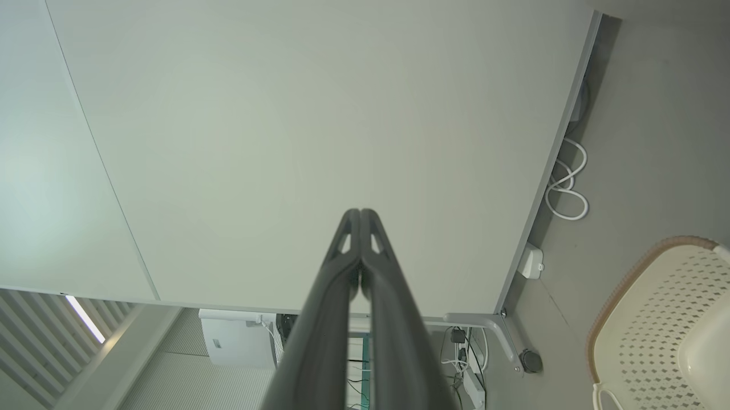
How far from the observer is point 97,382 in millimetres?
2195

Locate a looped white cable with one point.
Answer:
(570, 217)

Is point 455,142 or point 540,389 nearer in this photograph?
point 455,142

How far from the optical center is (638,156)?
51.1cm

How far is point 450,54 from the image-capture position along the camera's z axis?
57.1cm

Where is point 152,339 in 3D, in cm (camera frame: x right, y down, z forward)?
(-213.8, 139.9, 274.3)

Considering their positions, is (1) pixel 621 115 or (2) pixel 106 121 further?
(2) pixel 106 121

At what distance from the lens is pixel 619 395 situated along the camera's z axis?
0.387 metres

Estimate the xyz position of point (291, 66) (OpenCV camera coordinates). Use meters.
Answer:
(-0.153, -0.294, 0.592)

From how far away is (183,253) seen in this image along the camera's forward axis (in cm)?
85.3

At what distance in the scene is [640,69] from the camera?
19.77 inches

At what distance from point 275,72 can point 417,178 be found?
16.17 inches

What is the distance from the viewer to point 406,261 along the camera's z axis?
0.837 metres

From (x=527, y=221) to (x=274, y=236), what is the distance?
715mm

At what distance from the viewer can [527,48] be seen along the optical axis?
22.04 inches

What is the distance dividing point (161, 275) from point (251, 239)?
1.239 ft

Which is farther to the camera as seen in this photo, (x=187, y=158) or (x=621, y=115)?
(x=187, y=158)

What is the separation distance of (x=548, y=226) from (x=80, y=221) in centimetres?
139.9
